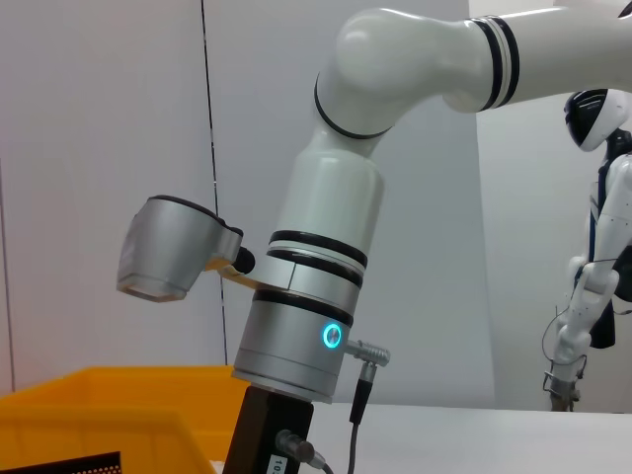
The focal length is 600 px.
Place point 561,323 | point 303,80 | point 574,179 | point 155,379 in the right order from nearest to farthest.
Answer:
point 155,379 → point 303,80 → point 561,323 → point 574,179

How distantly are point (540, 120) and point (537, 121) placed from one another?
1.1 cm

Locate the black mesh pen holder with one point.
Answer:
(77, 466)

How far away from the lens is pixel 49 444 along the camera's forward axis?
0.477 metres

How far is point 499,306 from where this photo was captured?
2375 millimetres

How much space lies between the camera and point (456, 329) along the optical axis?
0.845 metres

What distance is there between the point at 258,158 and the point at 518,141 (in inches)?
66.73

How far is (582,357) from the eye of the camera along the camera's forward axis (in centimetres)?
183.1

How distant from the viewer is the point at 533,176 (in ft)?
7.648

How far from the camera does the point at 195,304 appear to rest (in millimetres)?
880

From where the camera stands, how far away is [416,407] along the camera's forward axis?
81.7 cm

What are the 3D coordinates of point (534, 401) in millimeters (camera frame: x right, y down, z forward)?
(867, 624, 2336)

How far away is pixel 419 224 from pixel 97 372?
474 millimetres

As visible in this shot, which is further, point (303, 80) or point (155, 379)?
point (303, 80)

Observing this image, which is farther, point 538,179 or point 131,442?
point 538,179

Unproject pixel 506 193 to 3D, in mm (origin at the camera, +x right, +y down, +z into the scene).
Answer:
(768, -182, 2363)

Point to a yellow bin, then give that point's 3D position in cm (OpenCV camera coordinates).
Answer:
(89, 409), at (-16.7, 12.9, 46.1)

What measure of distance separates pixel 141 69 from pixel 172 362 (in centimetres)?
39.6

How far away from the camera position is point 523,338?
234.6 cm
